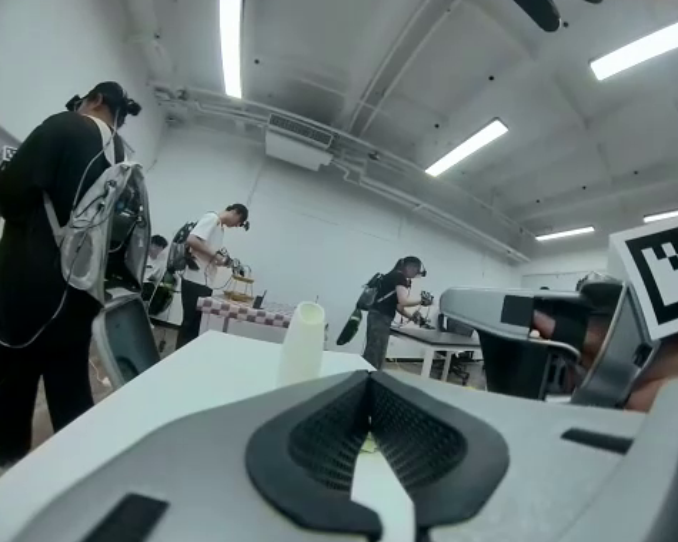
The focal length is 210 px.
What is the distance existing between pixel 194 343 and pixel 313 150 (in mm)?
2901

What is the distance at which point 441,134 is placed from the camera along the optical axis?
2.746 m

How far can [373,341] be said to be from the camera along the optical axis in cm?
225.3

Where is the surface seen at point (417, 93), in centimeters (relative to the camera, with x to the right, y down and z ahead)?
(94.6, -232.1, 217.8)

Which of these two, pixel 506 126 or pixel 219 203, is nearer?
pixel 506 126

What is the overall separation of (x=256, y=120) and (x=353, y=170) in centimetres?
163.3

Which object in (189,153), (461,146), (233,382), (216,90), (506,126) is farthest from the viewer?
(189,153)

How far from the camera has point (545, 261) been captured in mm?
3935

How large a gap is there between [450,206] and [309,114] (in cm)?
318.4

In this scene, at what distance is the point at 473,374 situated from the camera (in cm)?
312.5

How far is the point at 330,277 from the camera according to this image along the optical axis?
3.492 m

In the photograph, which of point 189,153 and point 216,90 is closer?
point 216,90

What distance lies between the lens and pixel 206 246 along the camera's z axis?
1.688 meters

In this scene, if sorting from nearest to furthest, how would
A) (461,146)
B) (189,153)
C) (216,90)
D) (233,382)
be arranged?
(233,382) → (461,146) → (216,90) → (189,153)

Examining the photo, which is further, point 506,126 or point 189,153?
point 189,153

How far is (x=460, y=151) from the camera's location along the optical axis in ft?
6.645

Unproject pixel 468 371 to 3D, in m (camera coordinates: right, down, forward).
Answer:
(2.292, 1.851, 3.238)

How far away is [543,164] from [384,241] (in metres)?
3.197

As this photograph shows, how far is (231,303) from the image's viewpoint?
168.1cm

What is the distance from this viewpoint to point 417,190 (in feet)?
12.321

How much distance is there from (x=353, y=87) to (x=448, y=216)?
2.577 metres

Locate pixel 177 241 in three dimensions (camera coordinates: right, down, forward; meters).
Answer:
(-1.417, -0.247, 1.688)

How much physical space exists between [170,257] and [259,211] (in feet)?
5.730
